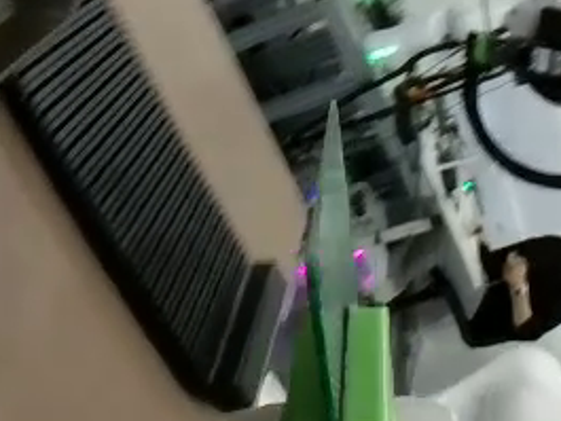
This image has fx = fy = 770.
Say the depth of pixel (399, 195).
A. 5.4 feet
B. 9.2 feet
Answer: B.
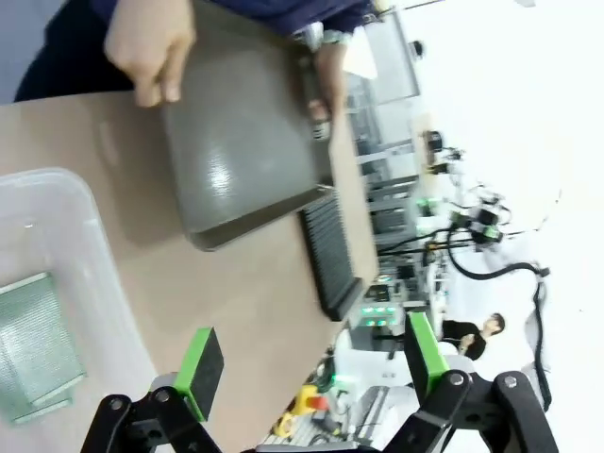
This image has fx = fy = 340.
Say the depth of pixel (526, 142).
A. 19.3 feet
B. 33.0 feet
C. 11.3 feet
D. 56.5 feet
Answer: C.
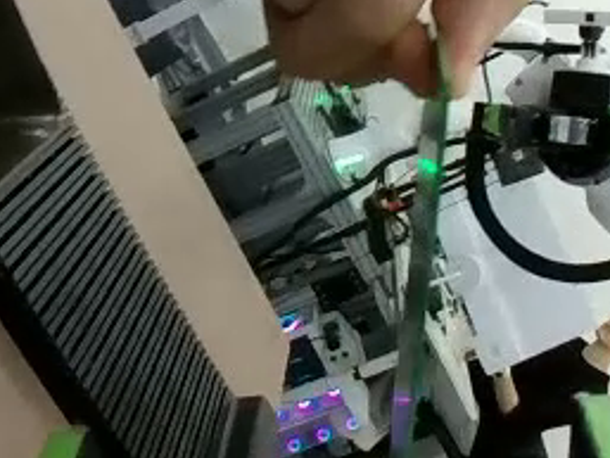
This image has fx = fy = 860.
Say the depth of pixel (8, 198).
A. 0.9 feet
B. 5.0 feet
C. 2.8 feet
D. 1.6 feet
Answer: D.
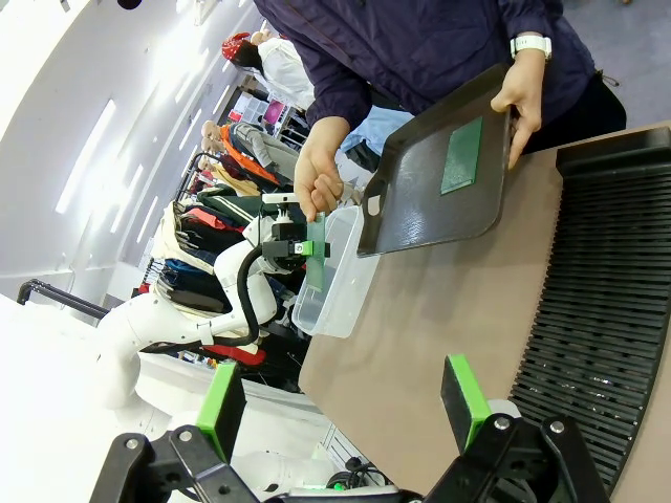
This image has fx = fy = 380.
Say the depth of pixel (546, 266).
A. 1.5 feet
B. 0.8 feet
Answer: A.
